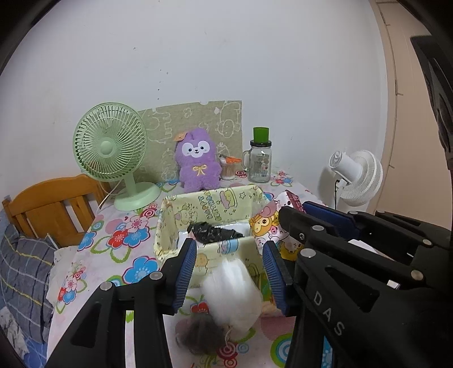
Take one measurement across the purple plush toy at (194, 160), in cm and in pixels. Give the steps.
Actual size ≈ 12.3 cm
Opposite edges: (178, 164), (215, 156)
Size in pixels = √((215 − 178)² + (164 − 156)²) = 38 px
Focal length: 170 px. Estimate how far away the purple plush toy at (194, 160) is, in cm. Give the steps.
Depth = focal length × actual size ÷ size in pixels = 170 × 12.3 ÷ 38 = 55.0 cm
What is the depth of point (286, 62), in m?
0.524
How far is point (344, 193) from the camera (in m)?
0.701
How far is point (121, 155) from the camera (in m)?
0.368
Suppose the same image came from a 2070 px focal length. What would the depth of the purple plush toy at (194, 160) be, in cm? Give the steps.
Depth = focal length × actual size ÷ size in pixels = 2070 × 12.3 ÷ 38 = 670.0 cm
